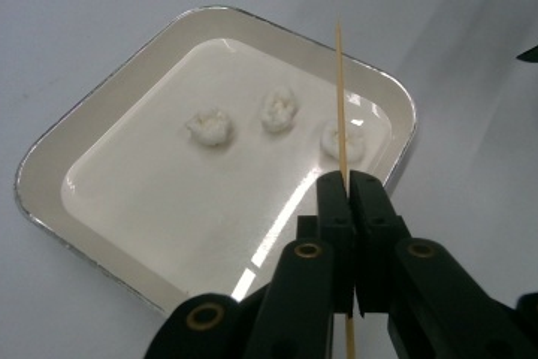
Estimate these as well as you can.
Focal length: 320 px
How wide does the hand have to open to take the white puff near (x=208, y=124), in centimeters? about 2.0 cm
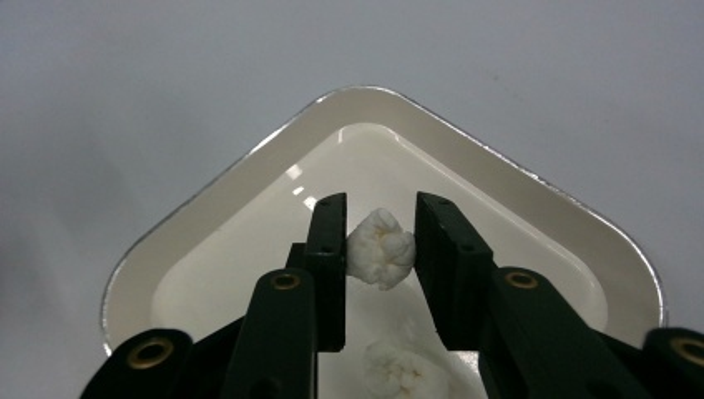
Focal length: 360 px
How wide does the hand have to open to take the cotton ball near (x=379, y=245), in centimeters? about 1.8 cm
